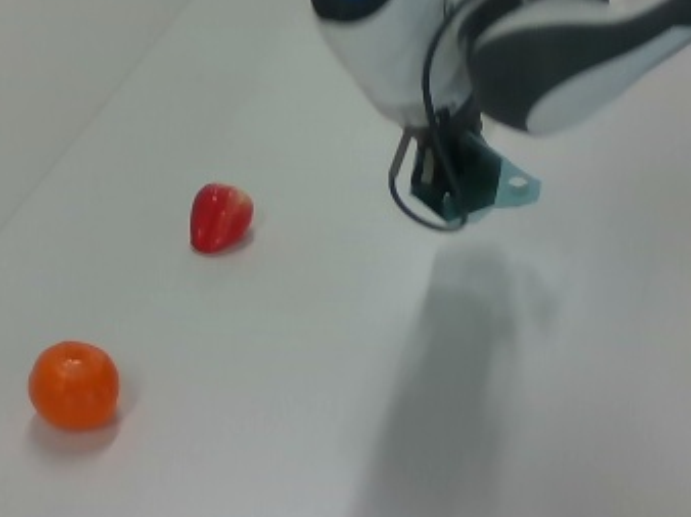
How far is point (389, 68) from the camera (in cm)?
86.2
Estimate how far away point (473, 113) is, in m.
0.99
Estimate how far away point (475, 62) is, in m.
0.83
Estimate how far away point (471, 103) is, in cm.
98.2
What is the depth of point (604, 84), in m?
0.79
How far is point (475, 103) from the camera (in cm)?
98.8
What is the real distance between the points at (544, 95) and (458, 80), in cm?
13.6
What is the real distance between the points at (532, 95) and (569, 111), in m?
0.03
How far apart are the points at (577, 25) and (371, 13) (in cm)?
13.0
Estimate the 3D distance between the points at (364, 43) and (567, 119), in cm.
14.1
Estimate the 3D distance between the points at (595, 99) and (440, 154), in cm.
23.8
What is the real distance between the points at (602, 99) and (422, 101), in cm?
15.1
